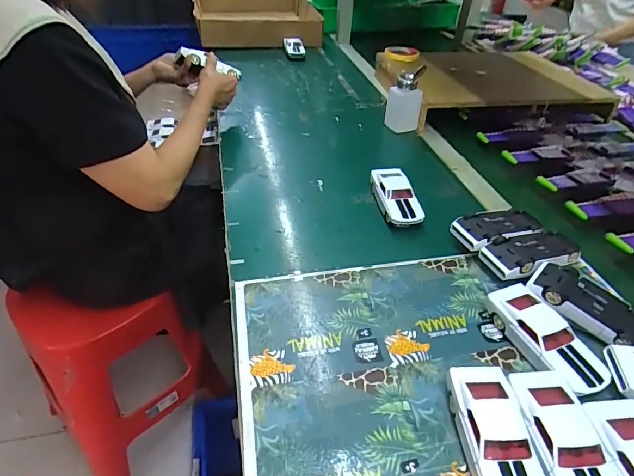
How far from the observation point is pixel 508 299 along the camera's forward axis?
0.455 metres

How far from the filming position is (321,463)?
1.138 feet

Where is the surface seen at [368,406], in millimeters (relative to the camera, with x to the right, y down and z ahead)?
(48, 159, 387)

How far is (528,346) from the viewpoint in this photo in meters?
0.416

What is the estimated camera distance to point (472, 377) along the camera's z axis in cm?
37.9

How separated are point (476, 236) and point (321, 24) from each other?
3.215 ft

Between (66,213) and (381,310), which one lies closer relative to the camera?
(381,310)

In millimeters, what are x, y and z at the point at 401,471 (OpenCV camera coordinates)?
(71, 195, 343)

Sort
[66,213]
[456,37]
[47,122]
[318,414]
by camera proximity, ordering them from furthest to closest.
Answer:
[456,37] > [66,213] > [47,122] > [318,414]

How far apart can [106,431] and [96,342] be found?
21.4 cm

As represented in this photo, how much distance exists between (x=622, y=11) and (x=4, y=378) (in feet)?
6.484

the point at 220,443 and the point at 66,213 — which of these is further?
the point at 220,443

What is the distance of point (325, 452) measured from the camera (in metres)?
0.354

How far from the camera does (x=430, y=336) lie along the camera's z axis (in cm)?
44.8

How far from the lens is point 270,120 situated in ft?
2.972

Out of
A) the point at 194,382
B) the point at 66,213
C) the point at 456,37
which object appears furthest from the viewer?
the point at 456,37

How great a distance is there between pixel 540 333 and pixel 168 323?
707 mm

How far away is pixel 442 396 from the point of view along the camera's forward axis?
392mm

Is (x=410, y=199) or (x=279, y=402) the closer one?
(x=279, y=402)

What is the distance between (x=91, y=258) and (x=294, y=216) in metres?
0.393

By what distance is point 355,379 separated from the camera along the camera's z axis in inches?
16.06

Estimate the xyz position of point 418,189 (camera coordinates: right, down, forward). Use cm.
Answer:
(17.8, -8.4, 71.8)

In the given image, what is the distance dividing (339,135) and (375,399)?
2.169 feet
